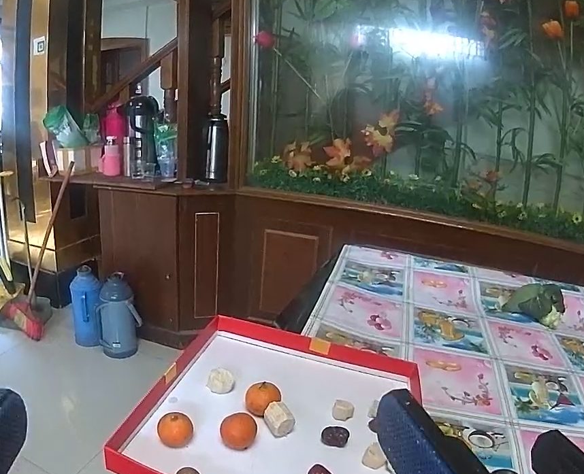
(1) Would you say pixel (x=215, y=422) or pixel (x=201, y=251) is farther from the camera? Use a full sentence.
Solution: Comparing pixel (x=215, y=422) with pixel (x=201, y=251), the object at greater depth is pixel (x=201, y=251).
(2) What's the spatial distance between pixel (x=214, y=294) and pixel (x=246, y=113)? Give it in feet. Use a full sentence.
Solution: distance from pixel (x=214, y=294) to pixel (x=246, y=113) is roughly 2.6 feet
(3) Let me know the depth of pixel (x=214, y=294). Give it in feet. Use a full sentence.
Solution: By my estimate, pixel (x=214, y=294) is 6.0 feet from the camera.
